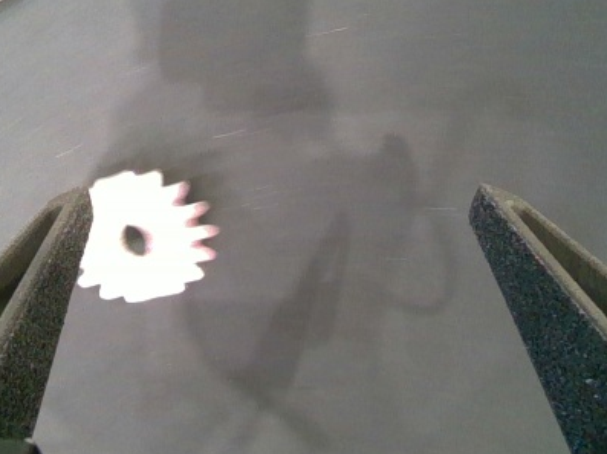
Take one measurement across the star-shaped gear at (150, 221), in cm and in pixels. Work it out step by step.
Actual size ≈ 4.9 cm
Edges: (141, 302), (157, 171)
Size in pixels = √((157 - 141)² + (302 - 171)²) = 132 px
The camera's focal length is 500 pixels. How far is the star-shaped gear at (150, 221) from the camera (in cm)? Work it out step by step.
Distance from the camera = focal length × actual size / size in pixels = 500 × 4.9 / 132 = 18.6 cm
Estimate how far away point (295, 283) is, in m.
0.22
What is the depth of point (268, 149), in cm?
19.5
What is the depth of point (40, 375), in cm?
9.4
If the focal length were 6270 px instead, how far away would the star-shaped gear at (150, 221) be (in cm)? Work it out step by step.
Distance from the camera = focal length × actual size / size in pixels = 6270 × 4.9 / 132 = 232.8 cm
